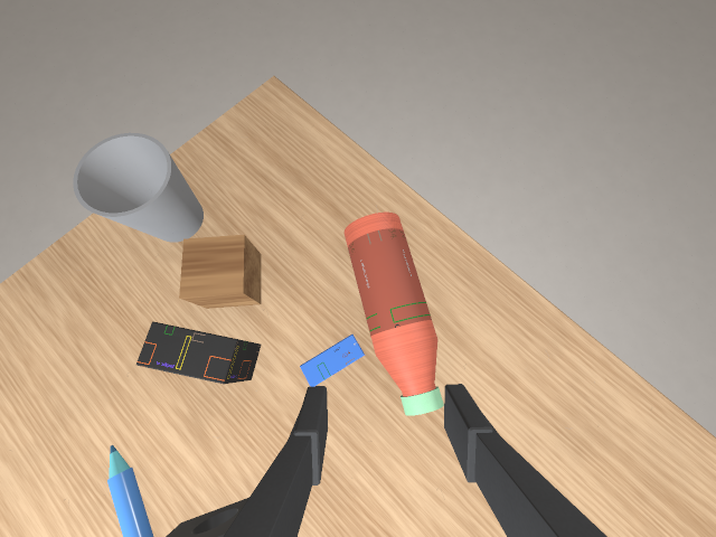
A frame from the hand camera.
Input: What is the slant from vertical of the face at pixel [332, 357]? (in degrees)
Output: approximately 90 degrees
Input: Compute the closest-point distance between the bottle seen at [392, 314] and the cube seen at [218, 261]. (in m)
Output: approximately 0.079 m
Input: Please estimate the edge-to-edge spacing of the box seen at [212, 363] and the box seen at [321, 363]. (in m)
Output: approximately 0.039 m
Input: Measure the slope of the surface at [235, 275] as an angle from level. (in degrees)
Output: approximately 0 degrees
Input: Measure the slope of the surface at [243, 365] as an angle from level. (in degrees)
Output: approximately 90 degrees
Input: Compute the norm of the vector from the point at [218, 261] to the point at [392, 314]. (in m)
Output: approximately 0.140 m
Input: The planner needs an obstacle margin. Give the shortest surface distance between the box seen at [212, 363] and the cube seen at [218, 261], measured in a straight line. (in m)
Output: approximately 0.020 m
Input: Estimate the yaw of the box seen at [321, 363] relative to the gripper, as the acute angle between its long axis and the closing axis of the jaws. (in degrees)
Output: approximately 30 degrees
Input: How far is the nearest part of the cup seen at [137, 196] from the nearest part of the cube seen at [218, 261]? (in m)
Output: approximately 0.022 m
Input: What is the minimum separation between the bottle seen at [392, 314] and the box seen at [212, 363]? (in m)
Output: approximately 0.092 m
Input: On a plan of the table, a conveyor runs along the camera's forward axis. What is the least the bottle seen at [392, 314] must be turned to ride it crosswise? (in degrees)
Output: approximately 76 degrees
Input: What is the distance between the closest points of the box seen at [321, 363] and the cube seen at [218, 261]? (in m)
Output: approximately 0.066 m
